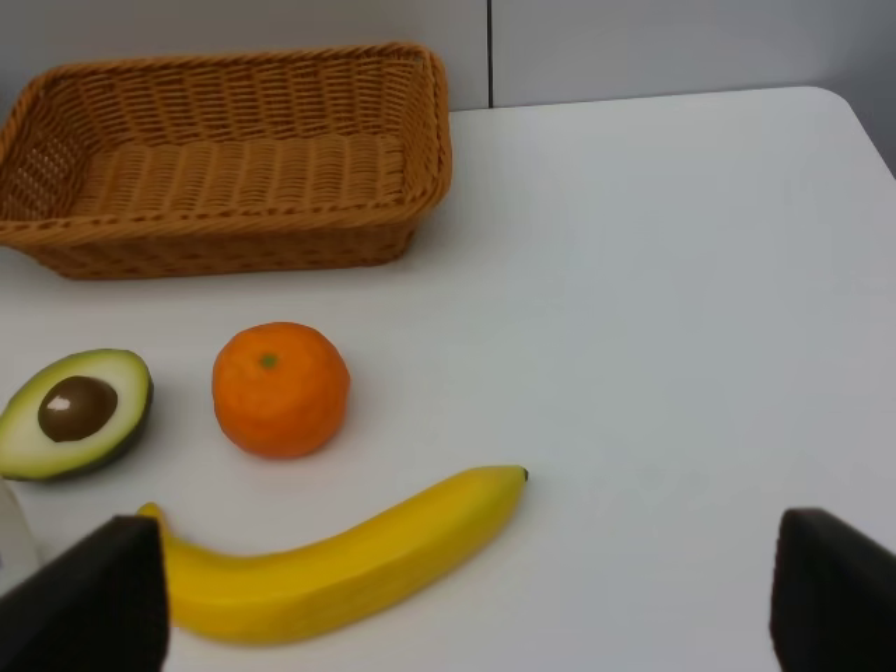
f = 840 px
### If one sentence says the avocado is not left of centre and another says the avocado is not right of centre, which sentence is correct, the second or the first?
The second.

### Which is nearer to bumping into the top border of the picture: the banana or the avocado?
The avocado.

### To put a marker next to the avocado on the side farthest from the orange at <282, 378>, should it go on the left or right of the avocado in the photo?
Left.

